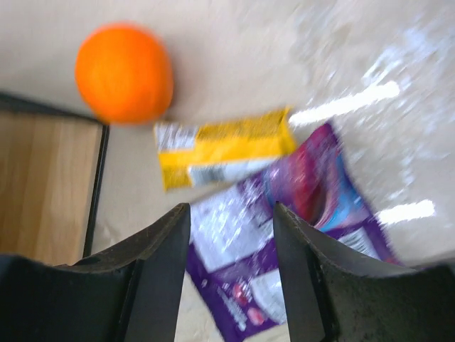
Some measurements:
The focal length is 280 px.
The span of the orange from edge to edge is 71 mm.
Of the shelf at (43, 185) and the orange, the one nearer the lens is the orange.
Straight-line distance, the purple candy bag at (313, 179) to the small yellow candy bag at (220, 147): 76 mm.
